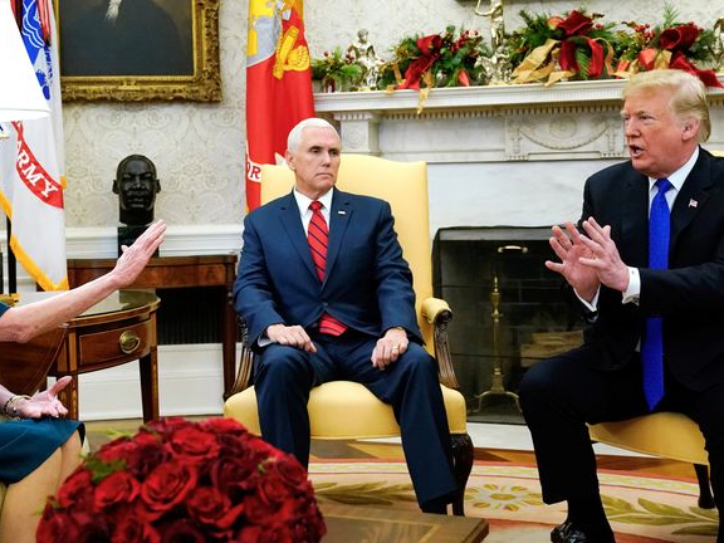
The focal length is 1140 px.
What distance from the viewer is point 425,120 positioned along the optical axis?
18.2 ft

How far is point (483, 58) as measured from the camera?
5.32 metres

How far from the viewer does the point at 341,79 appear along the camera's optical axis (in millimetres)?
5515

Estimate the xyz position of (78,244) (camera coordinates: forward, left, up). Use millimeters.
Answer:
(5621, 1406, 134)

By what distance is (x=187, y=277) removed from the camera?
208 inches

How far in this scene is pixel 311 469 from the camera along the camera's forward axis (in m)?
4.59

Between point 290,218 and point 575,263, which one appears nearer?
point 575,263

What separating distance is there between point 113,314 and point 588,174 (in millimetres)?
2604

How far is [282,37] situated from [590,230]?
8.72 ft

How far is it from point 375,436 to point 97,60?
2.94 m

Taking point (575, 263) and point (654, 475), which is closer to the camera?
point (575, 263)

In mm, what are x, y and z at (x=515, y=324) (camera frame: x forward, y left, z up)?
(5517, -741, -257)

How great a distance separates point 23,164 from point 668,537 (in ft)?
10.0

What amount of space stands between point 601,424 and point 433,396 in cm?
49

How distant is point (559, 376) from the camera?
10.8 ft

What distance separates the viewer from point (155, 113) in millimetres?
5652

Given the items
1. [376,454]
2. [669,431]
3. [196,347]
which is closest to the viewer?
[669,431]

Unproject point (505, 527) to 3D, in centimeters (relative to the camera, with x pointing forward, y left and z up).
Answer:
(369, -46, -82)

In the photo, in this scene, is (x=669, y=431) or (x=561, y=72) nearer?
(x=669, y=431)

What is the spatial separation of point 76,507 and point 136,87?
4167 mm

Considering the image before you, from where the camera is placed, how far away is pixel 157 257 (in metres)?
5.38

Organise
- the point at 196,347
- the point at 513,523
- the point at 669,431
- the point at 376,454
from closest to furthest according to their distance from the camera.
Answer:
the point at 669,431
the point at 513,523
the point at 376,454
the point at 196,347

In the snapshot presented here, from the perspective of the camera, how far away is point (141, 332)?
12.5 feet
